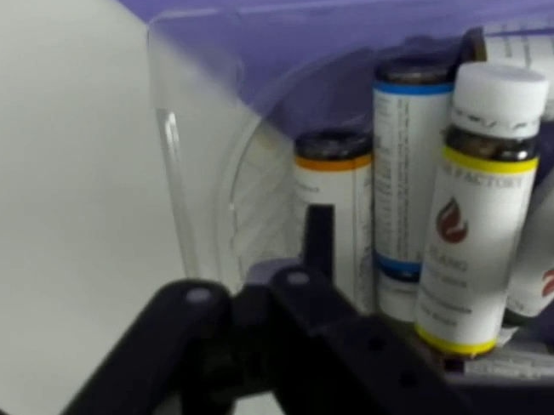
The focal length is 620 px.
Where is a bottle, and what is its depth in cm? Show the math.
Position in the image: (486, 171)
Edges: (432, 201), (523, 220)
Apparent size = sqrt((523 - 432)^2 + (220 - 201)^2) = 93 px
Physical size ≈ 2.3 cm
Depth = focal length * physical size / apparent size = 620 * 2.3 / 93 = 15.3 cm
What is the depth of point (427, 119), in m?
0.164
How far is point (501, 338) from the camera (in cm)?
19.0
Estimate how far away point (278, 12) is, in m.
0.186
